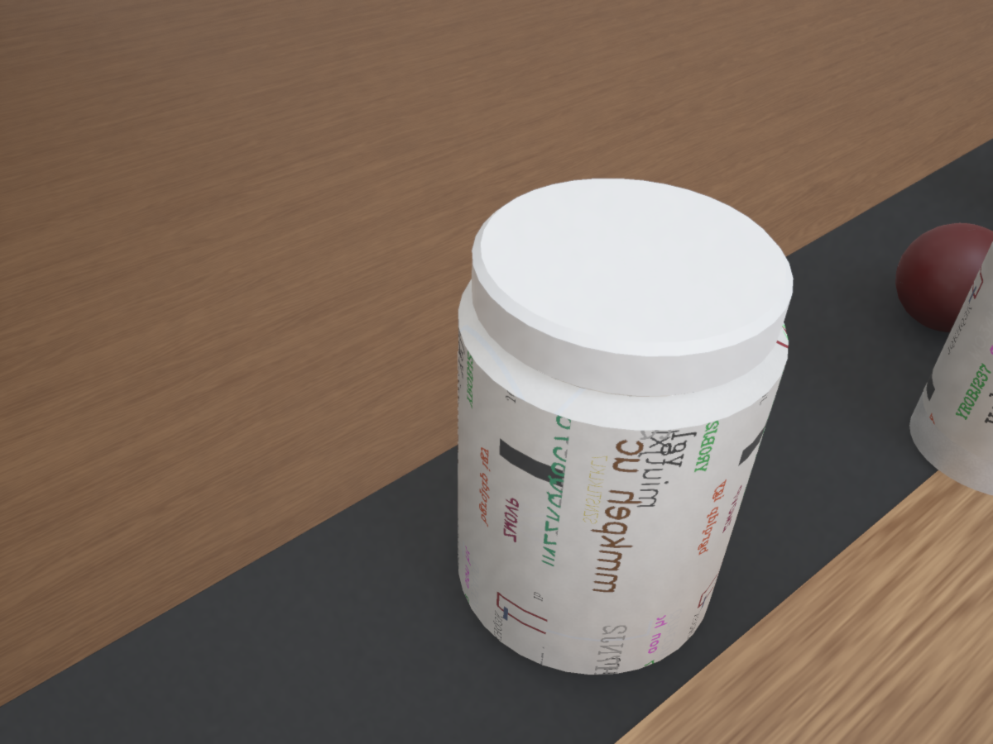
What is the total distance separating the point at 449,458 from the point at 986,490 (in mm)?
198

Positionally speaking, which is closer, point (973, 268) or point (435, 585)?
point (435, 585)

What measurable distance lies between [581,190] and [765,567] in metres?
0.146

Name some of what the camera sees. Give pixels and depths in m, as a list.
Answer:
- jar (610, 414): 0.186 m

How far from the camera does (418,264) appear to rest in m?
1.530

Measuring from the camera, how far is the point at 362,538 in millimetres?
292

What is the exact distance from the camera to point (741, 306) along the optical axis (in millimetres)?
188

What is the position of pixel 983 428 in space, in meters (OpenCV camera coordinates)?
(0.172, 0.020, 0.302)

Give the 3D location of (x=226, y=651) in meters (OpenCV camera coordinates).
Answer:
(-0.081, 0.084, 0.258)

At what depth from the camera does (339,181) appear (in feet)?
5.766

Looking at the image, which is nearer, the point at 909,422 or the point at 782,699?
the point at 782,699

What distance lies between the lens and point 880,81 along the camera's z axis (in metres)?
2.271

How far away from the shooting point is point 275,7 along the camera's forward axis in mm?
2582

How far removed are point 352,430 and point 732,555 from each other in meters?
0.952

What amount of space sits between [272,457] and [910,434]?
944 millimetres

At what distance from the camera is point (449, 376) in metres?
1.296

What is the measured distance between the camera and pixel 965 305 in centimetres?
30.5

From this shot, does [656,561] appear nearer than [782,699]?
Yes
